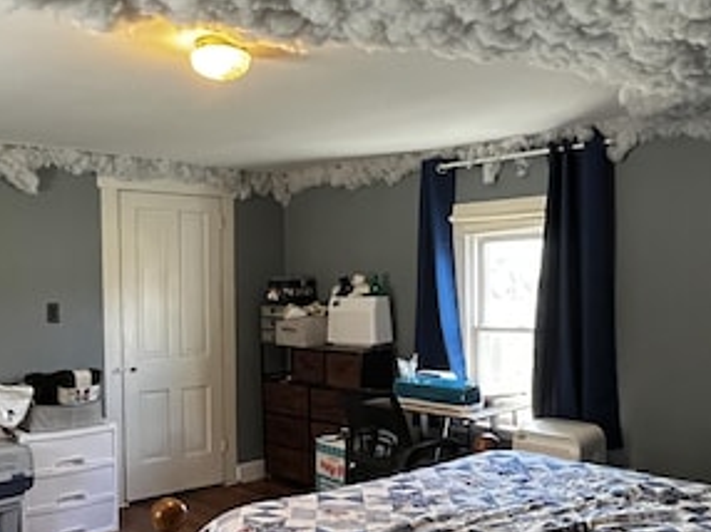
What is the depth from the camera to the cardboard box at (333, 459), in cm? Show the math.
Edges: (327, 433), (329, 490)
Real size parallel to the image plane: about 35.5 cm
Size in pixels = sqrt((329 - 327)^2 + (490 - 433)^2) = 57 px
Focal length: about 830 px
Depth = focal length * real size / size in pixels = 830 * 35.5 / 57 = 516.9 cm
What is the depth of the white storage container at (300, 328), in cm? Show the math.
Edges: (274, 336), (326, 328)
Real size parallel to the image plane: about 35.8 cm
Size in pixels = sqrt((326 - 274)^2 + (336 - 328)^2) = 53 px
Depth = focal length * real size / size in pixels = 830 * 35.8 / 53 = 560.6 cm
